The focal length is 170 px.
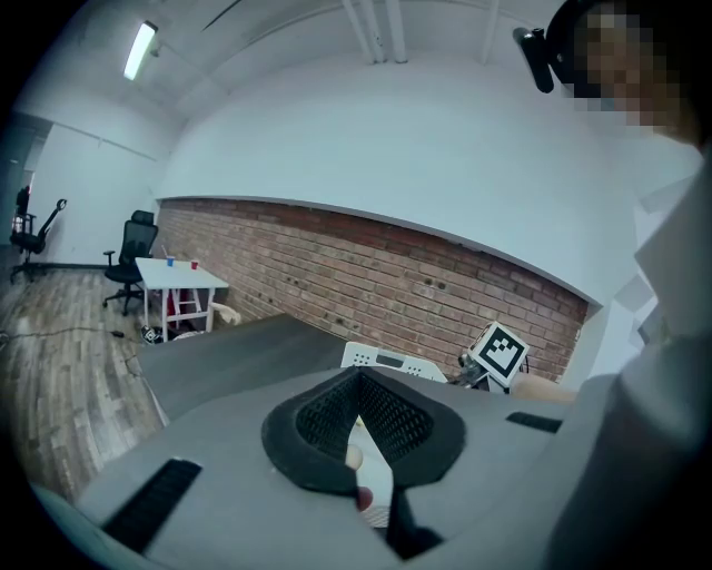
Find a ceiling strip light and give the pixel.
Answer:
(140,50)

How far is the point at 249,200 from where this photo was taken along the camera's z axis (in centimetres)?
112.4

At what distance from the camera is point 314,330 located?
0.926 meters

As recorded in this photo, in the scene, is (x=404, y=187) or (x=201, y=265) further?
(x=201, y=265)

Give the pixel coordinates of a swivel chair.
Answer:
(131,248)

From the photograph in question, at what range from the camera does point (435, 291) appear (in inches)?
31.98

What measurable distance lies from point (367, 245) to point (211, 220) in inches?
61.26

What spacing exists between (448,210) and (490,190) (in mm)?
244

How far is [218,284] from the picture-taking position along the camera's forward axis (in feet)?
3.579

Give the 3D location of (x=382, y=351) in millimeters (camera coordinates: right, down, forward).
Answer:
(66, 181, 433)

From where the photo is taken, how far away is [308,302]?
0.990m

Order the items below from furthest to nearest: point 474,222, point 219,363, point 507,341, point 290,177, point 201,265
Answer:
1. point 201,265
2. point 290,177
3. point 474,222
4. point 219,363
5. point 507,341

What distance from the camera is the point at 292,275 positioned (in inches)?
40.11

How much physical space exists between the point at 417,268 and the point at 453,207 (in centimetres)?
34.0

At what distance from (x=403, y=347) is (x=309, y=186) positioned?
1.019 meters

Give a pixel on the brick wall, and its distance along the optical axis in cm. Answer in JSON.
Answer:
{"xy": [423, 291], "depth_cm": 82.8}

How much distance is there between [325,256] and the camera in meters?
0.959

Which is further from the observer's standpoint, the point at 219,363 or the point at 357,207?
the point at 357,207

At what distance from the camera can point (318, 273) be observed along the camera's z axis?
97.2 cm

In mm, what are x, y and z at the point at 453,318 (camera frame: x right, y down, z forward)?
(492, 179, 789)

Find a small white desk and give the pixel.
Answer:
(179, 273)
